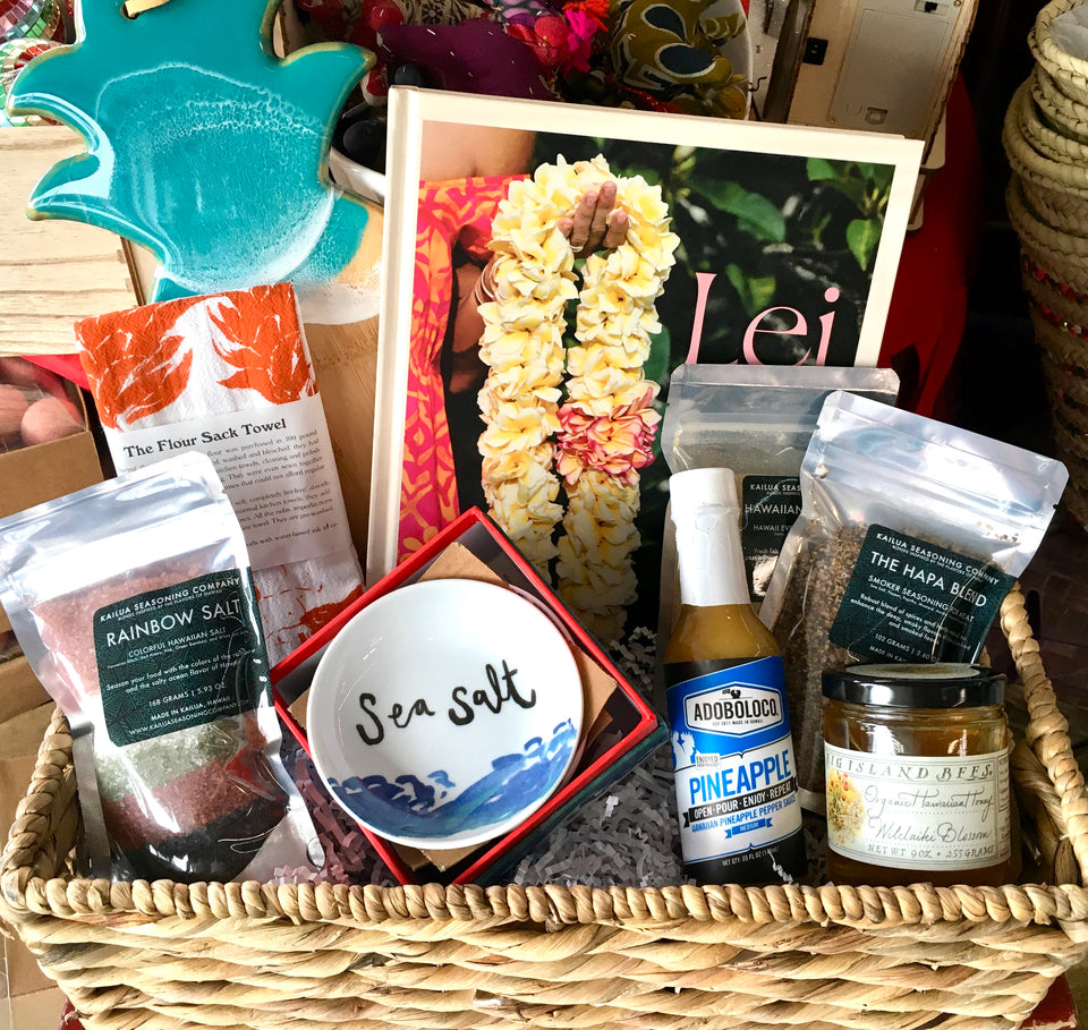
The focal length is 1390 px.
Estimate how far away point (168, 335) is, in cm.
57.9
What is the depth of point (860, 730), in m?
0.51
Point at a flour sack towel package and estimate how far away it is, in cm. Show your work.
Position in the image: (241, 430)
Endpoints: (153, 304), (340, 606)
Size in pixels = √((340 - 153)² + (606 - 304)²) = 355 px
Physical size ≈ 15.0 cm
Depth = focal length · physical size / size in pixels = 1390 · 15.0 / 355 = 58.7 cm
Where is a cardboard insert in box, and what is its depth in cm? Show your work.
Position in the image: (602, 699)
Endpoints: (401, 563), (571, 815)
Size in pixels = √((571 - 401)² + (815 - 563)²) = 304 px
Physical size ≈ 11.2 cm
Depth = focal length · physical size / size in pixels = 1390 · 11.2 / 304 = 51.2 cm
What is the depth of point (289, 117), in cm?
57.9
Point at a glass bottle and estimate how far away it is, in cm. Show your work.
Position in the image: (728, 703)
Endpoints: (697, 471), (748, 883)
Size in pixels = √((748 - 697)² + (883 - 471)²) = 415 px
Physical size ≈ 15.5 cm
Depth = focal length · physical size / size in pixels = 1390 · 15.5 / 415 = 51.9 cm
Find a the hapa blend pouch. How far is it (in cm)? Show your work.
Position in the image: (899, 551)
Endpoints: (800, 785), (977, 435)
Size in pixels = √((977 - 800)² + (785 - 435)²) = 392 px
Physical size ≈ 16.0 cm
Depth = focal length · physical size / size in pixels = 1390 · 16.0 / 392 = 56.7 cm
